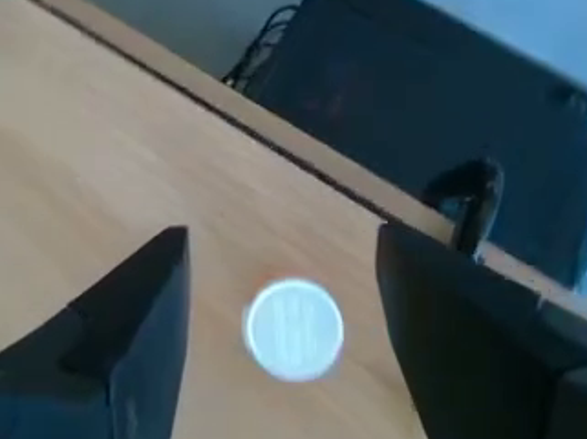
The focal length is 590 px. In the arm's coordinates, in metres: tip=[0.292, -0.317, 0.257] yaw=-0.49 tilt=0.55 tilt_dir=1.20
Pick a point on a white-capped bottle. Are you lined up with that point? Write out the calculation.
White-capped bottle: at (295, 330)
Spot straight below the gripper: (276, 262)
Gap right in the picture ≈ 0.007 m
Gap up in the picture ≈ -0.024 m
Picture right, in the arm's axes = (cos(yaw), sin(yaw)) = (cos(-0.49), sin(-0.49)) = (0.882, -0.471)
Picture up, in the arm's axes = (-sin(yaw), cos(yaw)) = (0.471, 0.882)
Move = gap right × picture right + gap up × picture up = 0.007 × (0.882, -0.471) + (-0.024) × (0.471, 0.882) = (-0.005, -0.024) m
Goal = tip + move = (0.292, -0.317) + (-0.005, -0.024) = (0.287, -0.341) m
Distance to move = √((-0.005)² + (-0.024)²) = 0.025 m
Lined up (within 0.02 m)? 0.025 ≥ 0.02, so no
